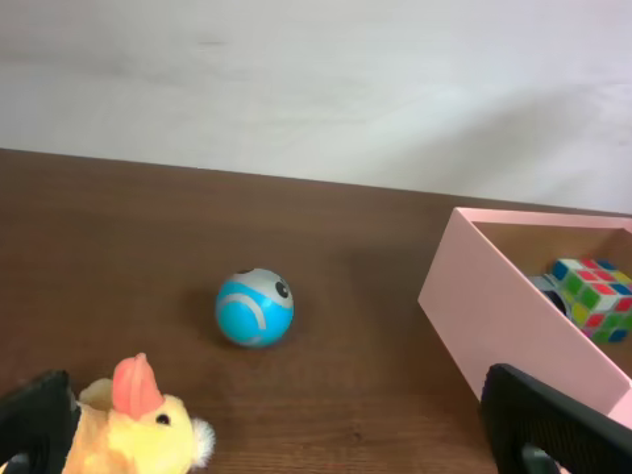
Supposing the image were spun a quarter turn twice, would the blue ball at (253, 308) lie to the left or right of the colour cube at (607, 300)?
Right.
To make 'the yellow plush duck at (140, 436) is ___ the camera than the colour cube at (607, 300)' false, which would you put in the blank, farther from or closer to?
Farther from.
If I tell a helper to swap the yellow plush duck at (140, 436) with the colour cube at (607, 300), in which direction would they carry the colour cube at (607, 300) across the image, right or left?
Left.
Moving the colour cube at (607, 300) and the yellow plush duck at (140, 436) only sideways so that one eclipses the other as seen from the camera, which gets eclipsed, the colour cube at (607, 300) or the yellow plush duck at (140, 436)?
The colour cube.
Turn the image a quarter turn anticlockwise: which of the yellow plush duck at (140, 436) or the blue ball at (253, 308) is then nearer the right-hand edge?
The yellow plush duck.
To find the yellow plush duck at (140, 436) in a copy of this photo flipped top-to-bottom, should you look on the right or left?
Left.
